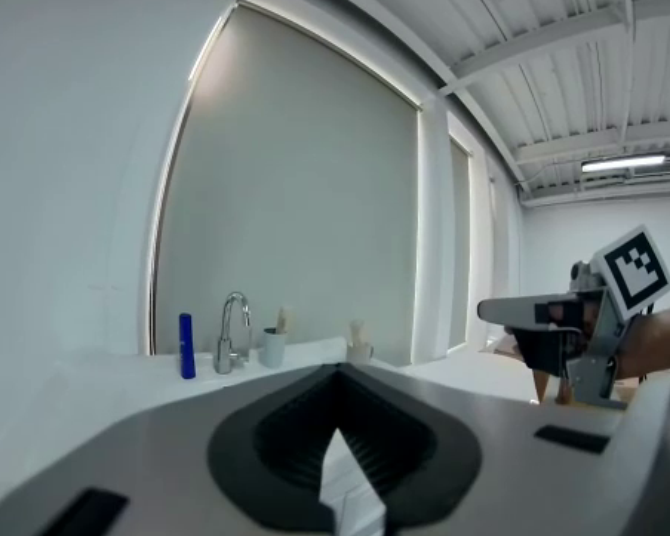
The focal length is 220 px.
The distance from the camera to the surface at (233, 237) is 79.3 cm.
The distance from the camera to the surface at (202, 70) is 65.4 cm.
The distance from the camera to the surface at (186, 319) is 49.8 cm.
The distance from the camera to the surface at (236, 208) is 79.4 cm.
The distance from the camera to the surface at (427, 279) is 142.7 cm.
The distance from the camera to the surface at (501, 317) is 19.5 cm.
